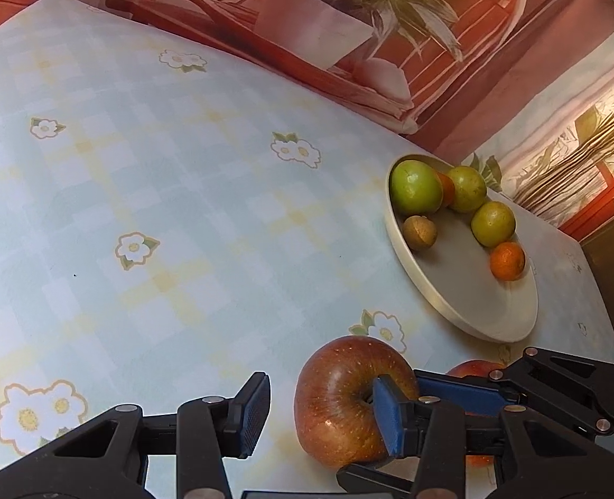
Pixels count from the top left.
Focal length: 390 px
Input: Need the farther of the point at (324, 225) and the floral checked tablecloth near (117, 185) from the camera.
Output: It's the point at (324, 225).
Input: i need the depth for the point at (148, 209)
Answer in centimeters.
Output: The point at (148, 209) sits about 22.0 cm away.
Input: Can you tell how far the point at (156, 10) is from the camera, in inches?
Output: It's about 16.2 in away.
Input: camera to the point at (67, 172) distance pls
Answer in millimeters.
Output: About 204 mm.
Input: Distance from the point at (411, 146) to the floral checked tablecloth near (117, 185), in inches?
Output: Roughly 13.0 in in a straight line.
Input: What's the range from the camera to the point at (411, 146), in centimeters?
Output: Roughly 43.6 cm.
